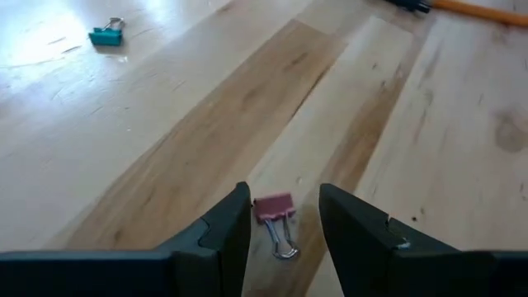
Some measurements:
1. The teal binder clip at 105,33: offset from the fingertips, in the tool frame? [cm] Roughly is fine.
10 cm to the left, 7 cm up, 7 cm forward.
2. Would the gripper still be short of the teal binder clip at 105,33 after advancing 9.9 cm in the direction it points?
No.
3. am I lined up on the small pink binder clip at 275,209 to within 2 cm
Yes.
